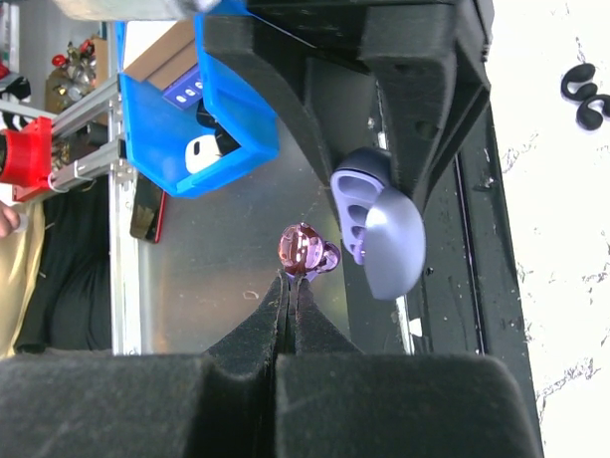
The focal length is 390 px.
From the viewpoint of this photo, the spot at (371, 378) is three centimetres away.
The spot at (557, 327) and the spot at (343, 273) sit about nineteen centimetres from each other.
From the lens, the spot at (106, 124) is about seventy-four centimetres away.
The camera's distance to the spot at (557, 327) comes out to twenty-nine centimetres.
